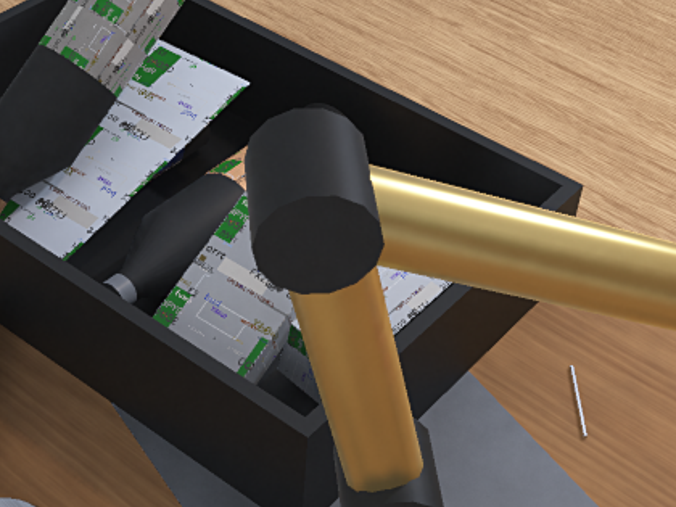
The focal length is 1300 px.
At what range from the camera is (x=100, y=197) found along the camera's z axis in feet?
4.008

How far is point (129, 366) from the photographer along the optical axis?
1.066 m

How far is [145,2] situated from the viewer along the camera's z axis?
3.948ft

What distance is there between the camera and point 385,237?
0.701 m

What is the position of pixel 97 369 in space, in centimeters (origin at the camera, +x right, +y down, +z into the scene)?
(-20.5, 9.9, 110.5)

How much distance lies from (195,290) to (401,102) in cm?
31.5

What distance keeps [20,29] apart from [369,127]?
1.256ft

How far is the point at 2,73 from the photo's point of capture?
1370mm

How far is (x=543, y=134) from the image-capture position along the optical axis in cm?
268.9

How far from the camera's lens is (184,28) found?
1420 mm

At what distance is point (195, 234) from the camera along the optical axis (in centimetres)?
116.5

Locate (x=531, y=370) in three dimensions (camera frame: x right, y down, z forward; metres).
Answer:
(0.176, 0.107, 1.181)

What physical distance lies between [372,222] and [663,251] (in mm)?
211

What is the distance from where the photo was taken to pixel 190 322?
1.076 metres

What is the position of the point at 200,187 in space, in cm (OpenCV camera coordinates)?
(-12.8, -6.1, 120.5)
